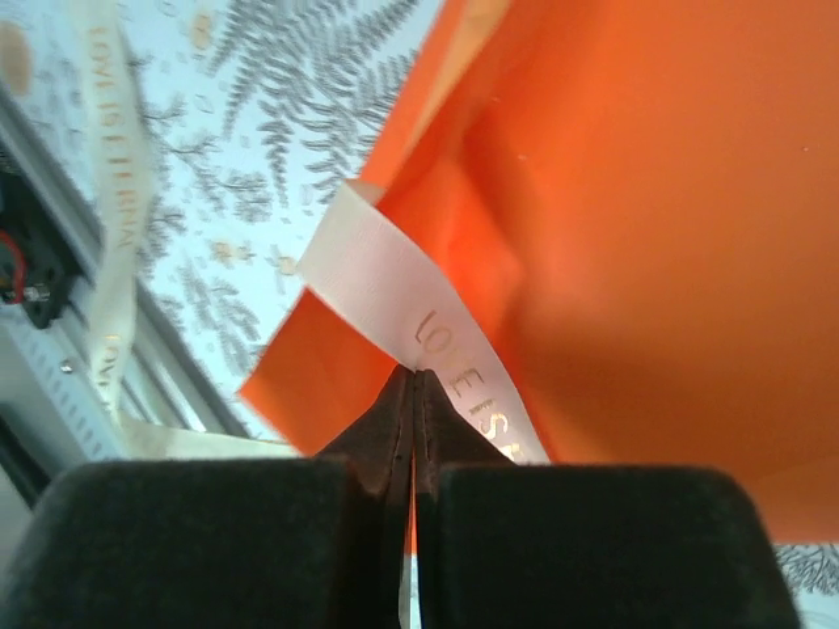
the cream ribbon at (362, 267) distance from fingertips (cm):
3.7
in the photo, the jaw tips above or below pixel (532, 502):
above
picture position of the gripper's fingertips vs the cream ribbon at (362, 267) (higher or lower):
lower
